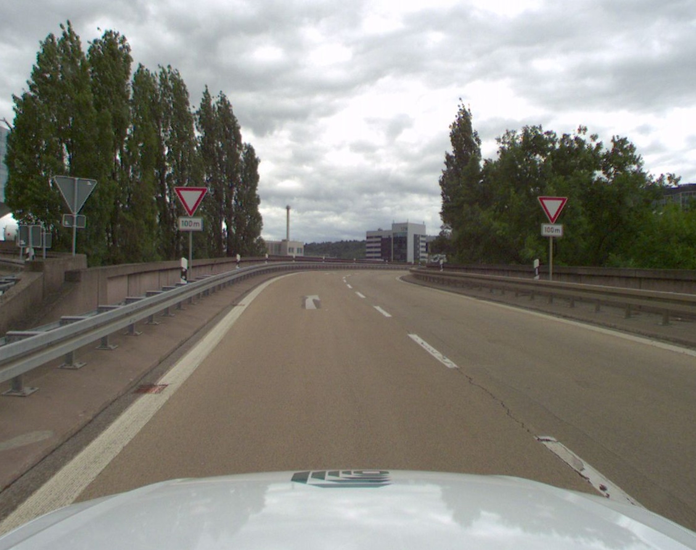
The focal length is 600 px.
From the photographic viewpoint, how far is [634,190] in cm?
2559

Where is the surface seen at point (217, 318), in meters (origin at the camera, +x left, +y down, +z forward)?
(2.83, 0.91, 12.84)

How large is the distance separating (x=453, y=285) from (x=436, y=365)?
19908 millimetres

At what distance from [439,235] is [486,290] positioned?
108 feet

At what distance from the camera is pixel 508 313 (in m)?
14.5

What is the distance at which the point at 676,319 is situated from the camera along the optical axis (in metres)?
12.2

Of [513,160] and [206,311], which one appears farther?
[513,160]

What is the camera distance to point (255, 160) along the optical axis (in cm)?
5989

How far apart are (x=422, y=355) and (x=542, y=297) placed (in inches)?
448

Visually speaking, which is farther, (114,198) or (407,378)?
(114,198)

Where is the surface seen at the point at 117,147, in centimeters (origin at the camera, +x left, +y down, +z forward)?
(1635, -891, 4148)

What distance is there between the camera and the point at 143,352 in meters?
8.29

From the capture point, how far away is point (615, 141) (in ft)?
98.6

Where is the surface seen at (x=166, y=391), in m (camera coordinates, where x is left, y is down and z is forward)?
(1.97, 1.23, 6.46)

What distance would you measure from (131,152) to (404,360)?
3949 cm

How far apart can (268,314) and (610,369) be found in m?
8.04

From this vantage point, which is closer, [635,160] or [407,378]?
[407,378]

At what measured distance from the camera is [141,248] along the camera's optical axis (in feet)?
138

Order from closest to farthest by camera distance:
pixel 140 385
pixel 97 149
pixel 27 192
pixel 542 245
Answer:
pixel 140 385 → pixel 542 245 → pixel 27 192 → pixel 97 149

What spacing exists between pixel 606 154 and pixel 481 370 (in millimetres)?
25811

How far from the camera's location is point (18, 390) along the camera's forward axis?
595cm

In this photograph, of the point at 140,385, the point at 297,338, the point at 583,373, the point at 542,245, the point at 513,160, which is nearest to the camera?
the point at 140,385

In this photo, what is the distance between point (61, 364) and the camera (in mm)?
7241
